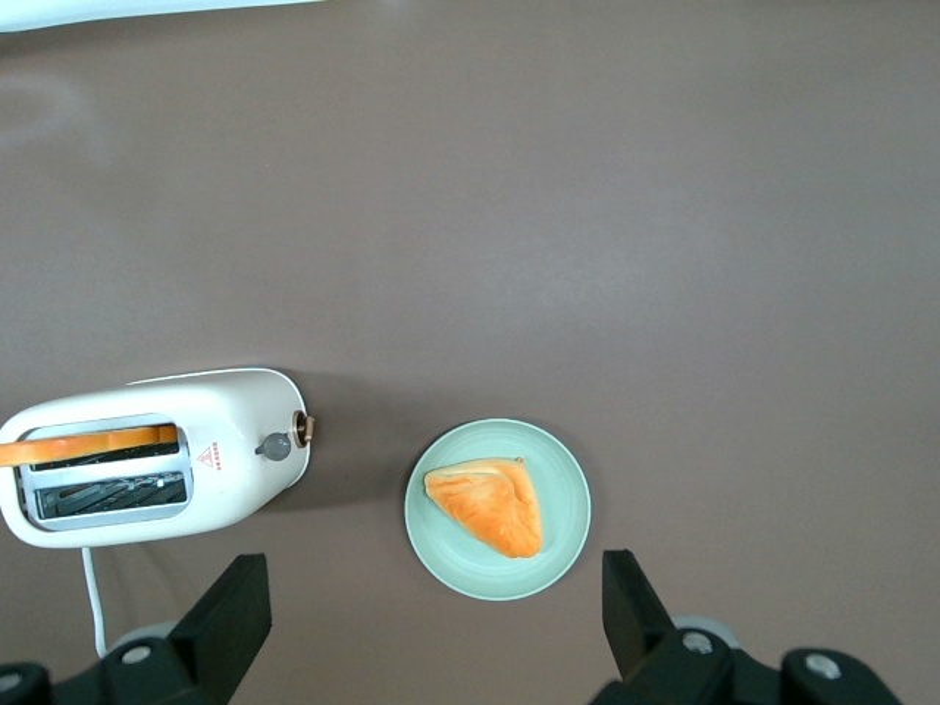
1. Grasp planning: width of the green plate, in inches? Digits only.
8.0
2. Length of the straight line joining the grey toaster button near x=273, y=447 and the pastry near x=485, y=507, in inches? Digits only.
8.8
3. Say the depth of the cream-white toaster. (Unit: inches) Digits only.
19.1
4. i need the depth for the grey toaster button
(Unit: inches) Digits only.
19.0
